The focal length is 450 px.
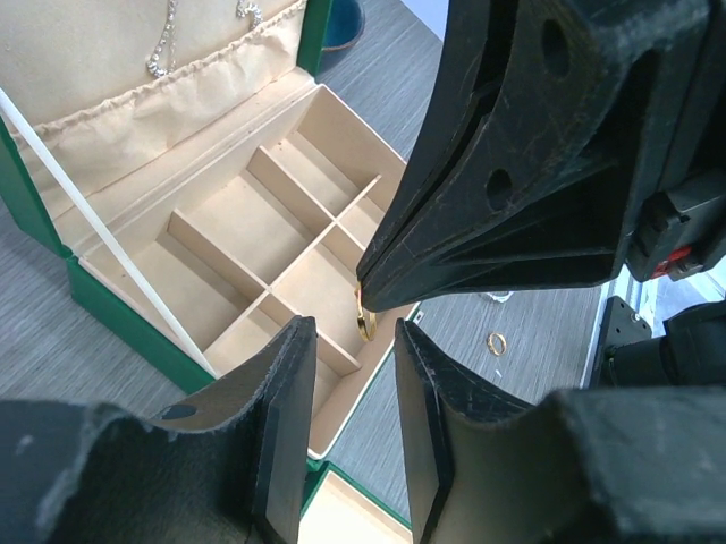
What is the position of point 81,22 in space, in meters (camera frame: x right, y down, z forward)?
(-0.115, -0.102, 0.179)

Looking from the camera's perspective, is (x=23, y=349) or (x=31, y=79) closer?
(x=31, y=79)

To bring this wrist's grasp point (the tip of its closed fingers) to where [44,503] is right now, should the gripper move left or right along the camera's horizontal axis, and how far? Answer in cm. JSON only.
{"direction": "left", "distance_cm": 1.8}

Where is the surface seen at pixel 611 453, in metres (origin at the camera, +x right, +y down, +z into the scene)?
(0.018, 0.013, 0.031)

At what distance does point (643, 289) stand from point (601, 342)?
0.476 ft

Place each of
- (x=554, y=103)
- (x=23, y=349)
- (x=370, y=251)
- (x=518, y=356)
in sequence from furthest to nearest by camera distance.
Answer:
(x=518, y=356) > (x=23, y=349) > (x=370, y=251) > (x=554, y=103)

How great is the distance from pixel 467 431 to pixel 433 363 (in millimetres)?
49

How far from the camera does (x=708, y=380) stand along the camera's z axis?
36.8 cm

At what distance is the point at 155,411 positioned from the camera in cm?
26.5

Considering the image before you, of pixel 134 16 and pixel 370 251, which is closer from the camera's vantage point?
pixel 370 251

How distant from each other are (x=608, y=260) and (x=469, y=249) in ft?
0.12

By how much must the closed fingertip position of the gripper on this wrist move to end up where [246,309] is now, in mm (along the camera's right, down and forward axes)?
(-70, 4, 130)

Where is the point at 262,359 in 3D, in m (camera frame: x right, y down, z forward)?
(-0.024, 0.020, 0.104)

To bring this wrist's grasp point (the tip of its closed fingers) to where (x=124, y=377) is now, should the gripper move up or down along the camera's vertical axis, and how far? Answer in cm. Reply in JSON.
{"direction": "down", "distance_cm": 4.4}

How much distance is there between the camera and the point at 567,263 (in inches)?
5.22

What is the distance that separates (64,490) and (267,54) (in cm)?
31.3

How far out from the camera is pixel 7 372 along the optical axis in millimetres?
238

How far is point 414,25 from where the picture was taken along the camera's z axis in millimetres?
558

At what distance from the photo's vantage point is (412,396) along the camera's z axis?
3.86 inches

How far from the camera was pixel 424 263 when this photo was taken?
125 millimetres

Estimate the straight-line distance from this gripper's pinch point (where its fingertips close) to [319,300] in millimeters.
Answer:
194

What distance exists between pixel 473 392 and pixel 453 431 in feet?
0.08

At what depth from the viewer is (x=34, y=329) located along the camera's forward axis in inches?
9.88

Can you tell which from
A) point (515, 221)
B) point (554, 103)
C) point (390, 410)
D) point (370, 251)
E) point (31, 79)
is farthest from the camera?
point (390, 410)

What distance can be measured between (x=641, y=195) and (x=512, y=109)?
0.03 m

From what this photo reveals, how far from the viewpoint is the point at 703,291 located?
2.155 feet

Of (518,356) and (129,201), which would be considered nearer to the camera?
(129,201)
